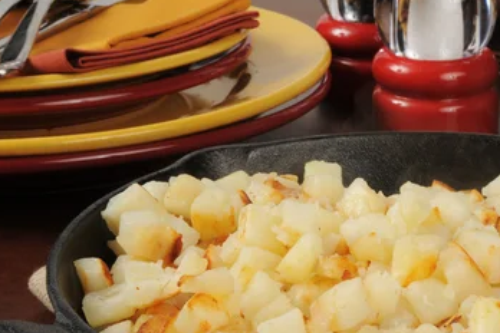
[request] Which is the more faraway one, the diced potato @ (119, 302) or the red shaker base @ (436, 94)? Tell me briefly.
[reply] The farther one is the red shaker base.
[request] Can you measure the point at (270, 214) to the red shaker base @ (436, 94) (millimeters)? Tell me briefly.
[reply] Approximately 211 mm.
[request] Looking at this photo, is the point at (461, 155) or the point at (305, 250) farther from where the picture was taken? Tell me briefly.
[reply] The point at (461, 155) is the farther one.
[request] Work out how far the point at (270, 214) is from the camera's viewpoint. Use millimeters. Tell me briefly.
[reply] That's 674 mm.
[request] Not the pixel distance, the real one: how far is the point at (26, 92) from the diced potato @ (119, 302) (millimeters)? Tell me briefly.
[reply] It's about 223 mm.
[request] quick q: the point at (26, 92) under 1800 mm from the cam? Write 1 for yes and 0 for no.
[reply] 1
